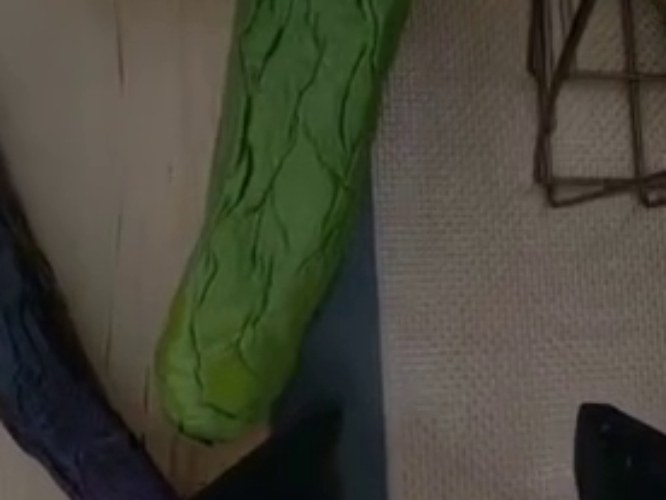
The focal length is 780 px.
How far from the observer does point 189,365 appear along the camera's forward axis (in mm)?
154

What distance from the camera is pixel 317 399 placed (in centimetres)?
18.4

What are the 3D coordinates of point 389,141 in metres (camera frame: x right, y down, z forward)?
(0.015, -0.027, 0.198)

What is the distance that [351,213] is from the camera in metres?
0.168

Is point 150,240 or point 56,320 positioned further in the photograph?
point 150,240

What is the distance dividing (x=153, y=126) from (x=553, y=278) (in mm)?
105

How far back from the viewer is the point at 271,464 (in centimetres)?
8.3

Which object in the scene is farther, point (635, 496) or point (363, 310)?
point (363, 310)

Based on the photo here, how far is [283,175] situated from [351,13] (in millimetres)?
39

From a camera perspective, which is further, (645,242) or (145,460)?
(645,242)

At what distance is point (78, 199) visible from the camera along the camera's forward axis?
19.2 centimetres

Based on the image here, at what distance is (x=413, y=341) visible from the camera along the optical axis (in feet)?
0.618

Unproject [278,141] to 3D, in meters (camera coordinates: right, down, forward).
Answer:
(-0.011, -0.022, 0.165)

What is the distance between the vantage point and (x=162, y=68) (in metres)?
0.199

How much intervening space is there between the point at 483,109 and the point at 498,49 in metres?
0.017

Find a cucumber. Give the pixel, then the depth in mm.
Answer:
(290,155), 164 mm

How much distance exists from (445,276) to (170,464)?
0.079 metres

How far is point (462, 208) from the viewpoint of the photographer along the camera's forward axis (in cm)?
19.6
